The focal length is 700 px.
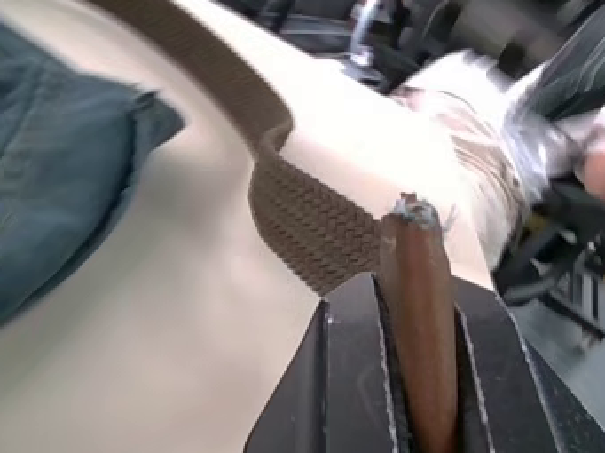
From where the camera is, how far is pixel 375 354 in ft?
0.234

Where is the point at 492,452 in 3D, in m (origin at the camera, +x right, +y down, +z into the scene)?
(0.017, 0.020, 0.061)

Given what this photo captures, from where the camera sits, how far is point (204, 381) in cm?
22.1

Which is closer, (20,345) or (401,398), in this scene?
(401,398)

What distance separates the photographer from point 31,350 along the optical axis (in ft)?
0.660

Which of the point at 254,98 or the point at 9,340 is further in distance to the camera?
the point at 254,98

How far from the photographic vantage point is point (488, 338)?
7.4 cm

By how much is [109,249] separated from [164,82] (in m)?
0.156

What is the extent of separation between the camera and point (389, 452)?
61 mm

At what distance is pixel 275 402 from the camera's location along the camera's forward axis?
0.069 meters

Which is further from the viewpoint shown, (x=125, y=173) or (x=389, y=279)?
(x=125, y=173)

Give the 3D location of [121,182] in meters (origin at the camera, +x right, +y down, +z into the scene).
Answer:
(-0.068, -0.016, 0.270)

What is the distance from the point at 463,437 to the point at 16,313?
0.574 feet

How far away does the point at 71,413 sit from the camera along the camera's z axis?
189 mm

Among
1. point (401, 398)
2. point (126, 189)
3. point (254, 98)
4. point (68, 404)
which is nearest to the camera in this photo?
point (401, 398)

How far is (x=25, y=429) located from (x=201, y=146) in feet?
0.645

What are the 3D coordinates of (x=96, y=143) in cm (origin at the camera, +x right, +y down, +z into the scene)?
(-7.7, -3.1, 26.9)

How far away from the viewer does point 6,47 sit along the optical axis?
307 mm

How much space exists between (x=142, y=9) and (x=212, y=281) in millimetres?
194

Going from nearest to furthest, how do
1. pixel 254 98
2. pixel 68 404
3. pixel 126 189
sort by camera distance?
pixel 68 404 < pixel 126 189 < pixel 254 98

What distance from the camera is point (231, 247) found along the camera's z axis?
0.295m

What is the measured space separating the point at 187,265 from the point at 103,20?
199 millimetres

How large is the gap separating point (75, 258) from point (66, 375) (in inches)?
1.85
